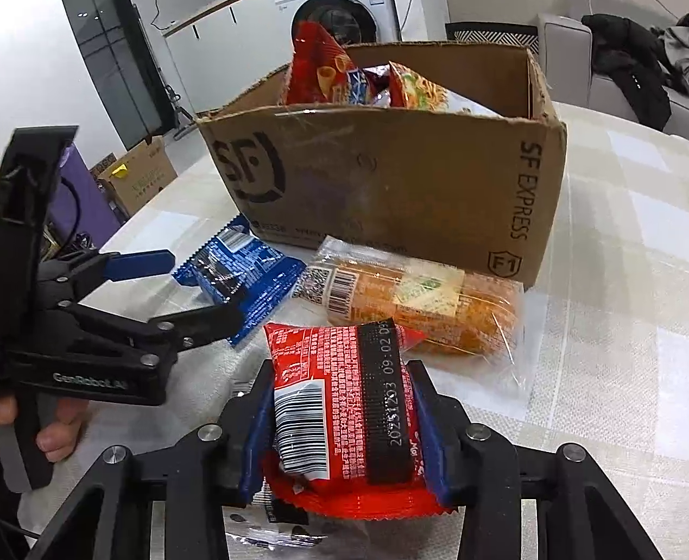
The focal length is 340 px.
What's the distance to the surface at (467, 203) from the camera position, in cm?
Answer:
approximately 14.5cm
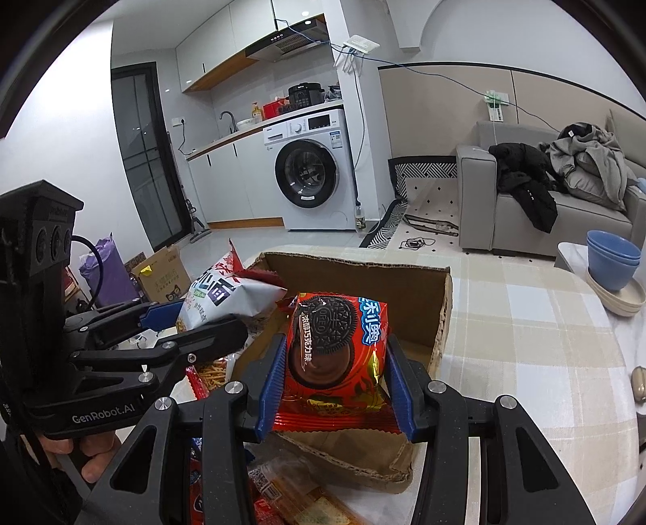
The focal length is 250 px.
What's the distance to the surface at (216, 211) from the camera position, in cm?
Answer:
approximately 245.2cm
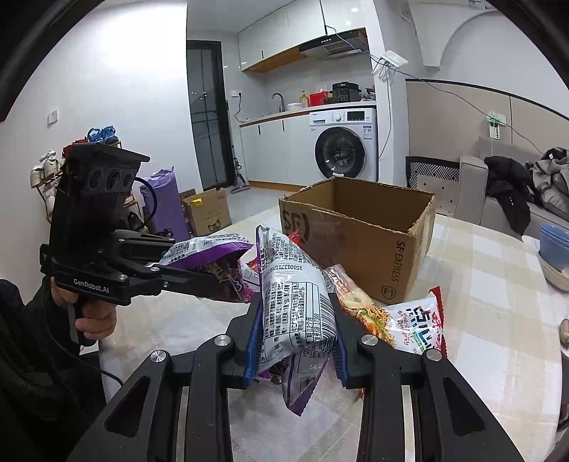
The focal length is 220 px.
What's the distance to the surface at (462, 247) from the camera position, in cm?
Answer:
approximately 34.6cm
